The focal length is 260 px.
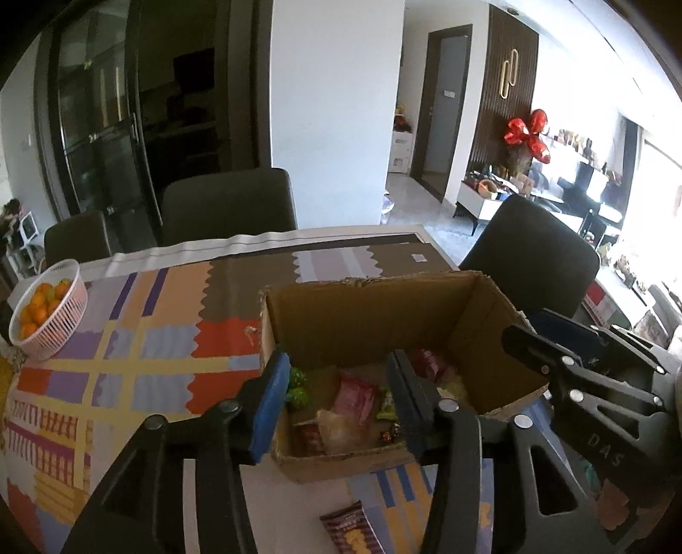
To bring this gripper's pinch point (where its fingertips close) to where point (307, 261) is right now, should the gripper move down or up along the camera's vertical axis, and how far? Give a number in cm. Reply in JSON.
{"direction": "up", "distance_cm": 8.9}

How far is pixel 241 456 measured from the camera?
62 mm

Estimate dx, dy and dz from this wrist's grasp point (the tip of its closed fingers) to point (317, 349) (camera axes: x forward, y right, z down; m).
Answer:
(0.154, -0.022, 0.031)

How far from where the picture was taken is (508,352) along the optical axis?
0.125 m

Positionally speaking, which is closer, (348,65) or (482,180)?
(348,65)

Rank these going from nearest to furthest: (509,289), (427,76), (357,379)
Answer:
(357,379)
(509,289)
(427,76)

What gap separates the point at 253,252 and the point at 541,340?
505 millimetres

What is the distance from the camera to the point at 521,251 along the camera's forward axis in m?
0.603

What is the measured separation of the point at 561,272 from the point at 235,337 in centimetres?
75.5

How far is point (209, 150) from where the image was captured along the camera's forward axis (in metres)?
2.409

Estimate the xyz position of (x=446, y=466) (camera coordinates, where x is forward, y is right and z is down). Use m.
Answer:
(0.050, 0.027, 0.044)

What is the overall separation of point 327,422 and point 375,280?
0.511 feet

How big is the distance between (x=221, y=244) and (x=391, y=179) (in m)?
3.020

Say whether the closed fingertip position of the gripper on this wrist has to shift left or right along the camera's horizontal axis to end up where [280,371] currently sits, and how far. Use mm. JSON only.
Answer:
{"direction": "left", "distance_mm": 23}

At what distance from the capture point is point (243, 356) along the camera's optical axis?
336 millimetres

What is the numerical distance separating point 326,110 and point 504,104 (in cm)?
186.7

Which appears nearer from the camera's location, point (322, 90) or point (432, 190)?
point (322, 90)

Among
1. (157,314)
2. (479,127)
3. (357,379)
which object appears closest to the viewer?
(357,379)

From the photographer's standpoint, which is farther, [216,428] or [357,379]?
[357,379]

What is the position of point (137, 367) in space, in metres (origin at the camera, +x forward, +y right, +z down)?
(0.295, -0.299, 0.117)

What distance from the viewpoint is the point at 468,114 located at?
1814mm

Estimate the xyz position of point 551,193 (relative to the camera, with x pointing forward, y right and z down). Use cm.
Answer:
(231.2, 269.5, -121.8)

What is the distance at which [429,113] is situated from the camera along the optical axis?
2.643 m

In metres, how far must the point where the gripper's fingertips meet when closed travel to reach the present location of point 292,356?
0.167

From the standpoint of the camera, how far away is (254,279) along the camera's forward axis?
453mm

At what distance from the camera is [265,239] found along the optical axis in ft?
1.805

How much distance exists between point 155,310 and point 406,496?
1.542ft
